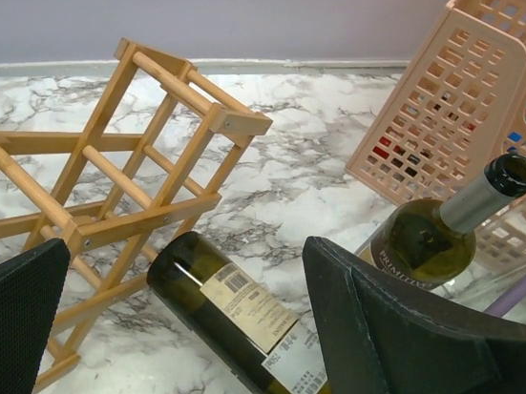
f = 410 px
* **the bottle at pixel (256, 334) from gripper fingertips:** 22.2 cm.
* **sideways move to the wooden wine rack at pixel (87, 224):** 7.7 cm to the left.
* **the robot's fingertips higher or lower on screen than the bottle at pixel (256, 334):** Higher.
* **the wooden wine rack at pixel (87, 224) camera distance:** 29.7 cm.
